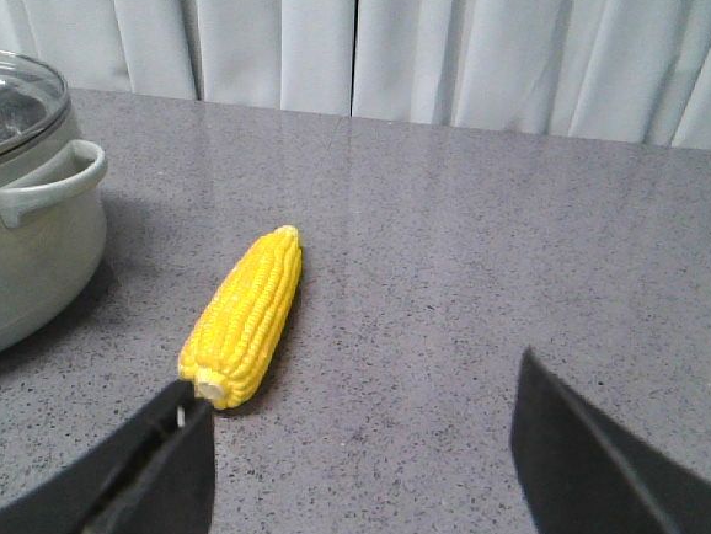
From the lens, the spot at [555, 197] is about 61 centimetres away.
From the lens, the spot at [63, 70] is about 77 centimetres away.
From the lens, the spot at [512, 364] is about 42 centimetres away.
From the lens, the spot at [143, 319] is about 43 centimetres away.
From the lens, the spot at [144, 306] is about 44 centimetres away.
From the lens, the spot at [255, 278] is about 40 centimetres away.
